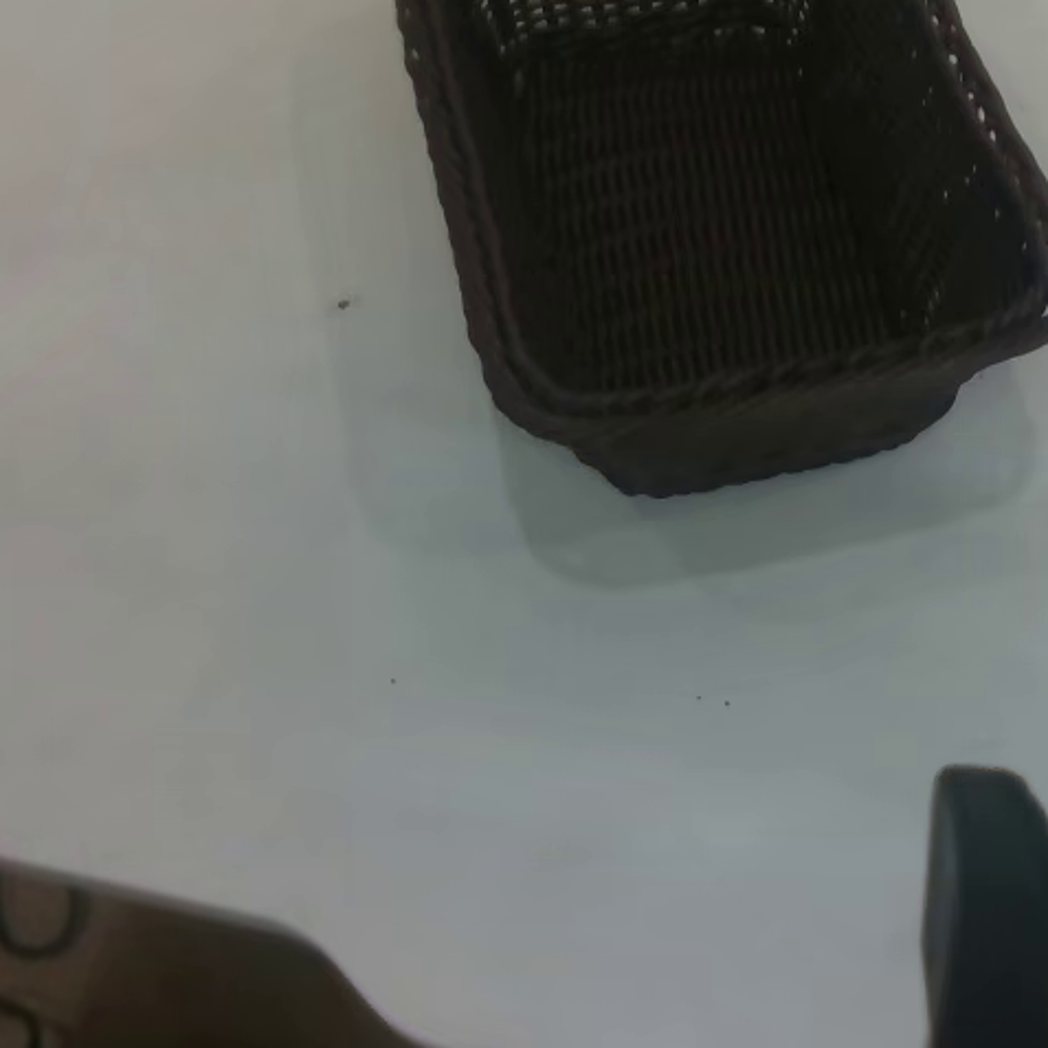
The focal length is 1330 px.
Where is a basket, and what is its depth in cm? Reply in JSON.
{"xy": [752, 223], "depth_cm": 55.2}
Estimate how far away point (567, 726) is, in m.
0.45
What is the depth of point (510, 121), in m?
0.57
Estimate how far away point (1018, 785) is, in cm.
44.0
